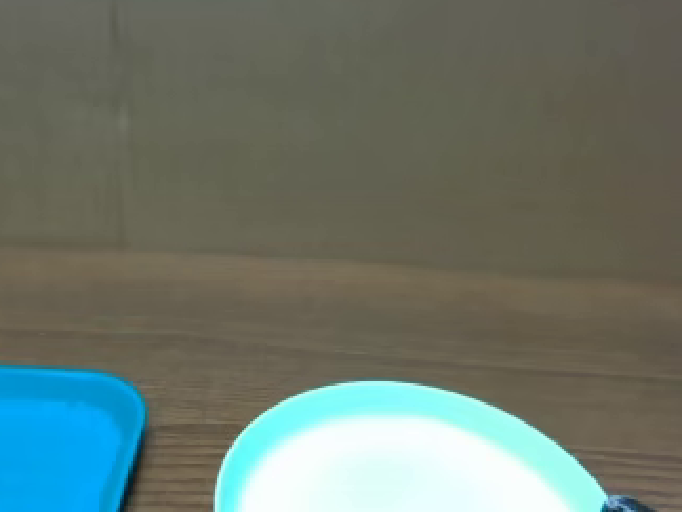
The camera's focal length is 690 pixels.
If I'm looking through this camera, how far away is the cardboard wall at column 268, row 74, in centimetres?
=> Approximately 57.5 centimetres
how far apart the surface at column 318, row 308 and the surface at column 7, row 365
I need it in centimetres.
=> Approximately 23.2 centimetres
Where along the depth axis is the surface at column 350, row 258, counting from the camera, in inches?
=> Approximately 24.8 inches
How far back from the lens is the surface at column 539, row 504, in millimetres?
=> Approximately 341 millimetres
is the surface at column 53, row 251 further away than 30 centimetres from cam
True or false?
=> True
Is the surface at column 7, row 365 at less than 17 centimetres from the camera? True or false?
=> False
